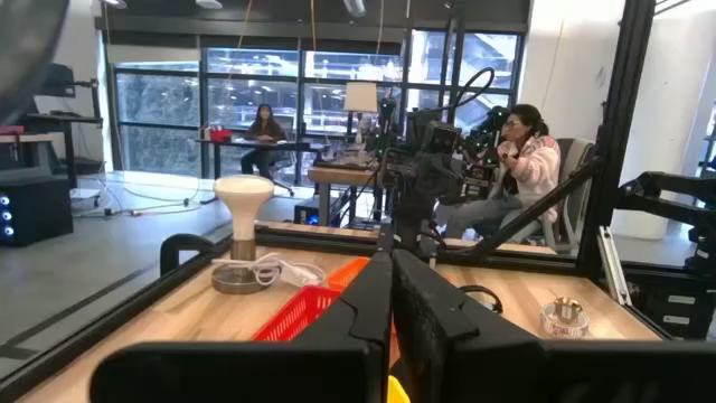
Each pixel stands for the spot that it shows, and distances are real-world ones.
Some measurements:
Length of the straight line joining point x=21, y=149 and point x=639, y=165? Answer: approx 5396 mm
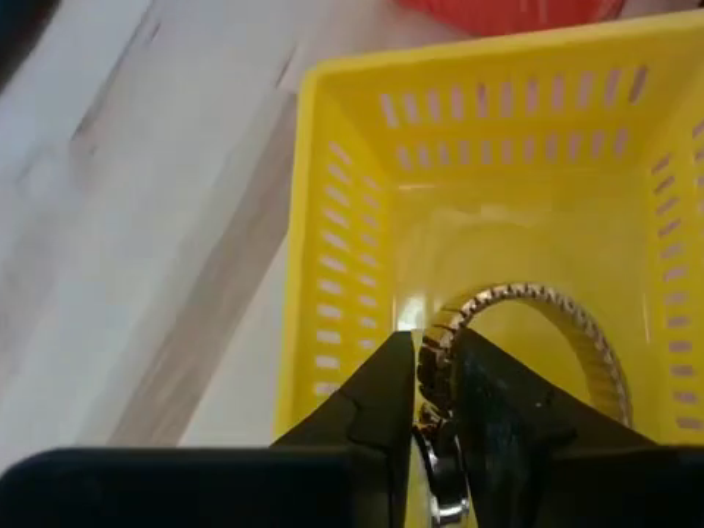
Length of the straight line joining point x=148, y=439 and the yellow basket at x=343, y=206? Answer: approx 124 mm
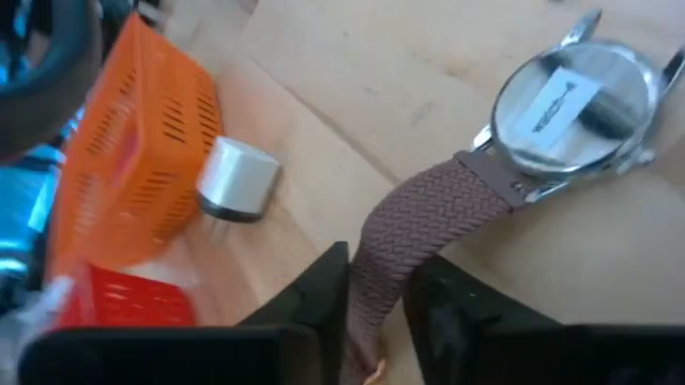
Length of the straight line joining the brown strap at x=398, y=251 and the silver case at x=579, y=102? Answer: approx 57 mm
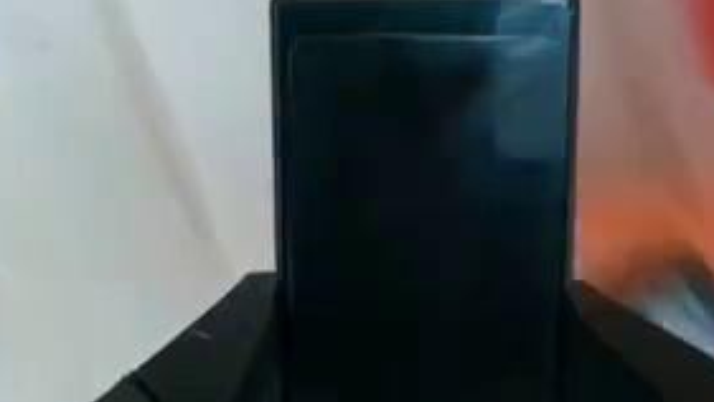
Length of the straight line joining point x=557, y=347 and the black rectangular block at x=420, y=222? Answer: approx 22 mm
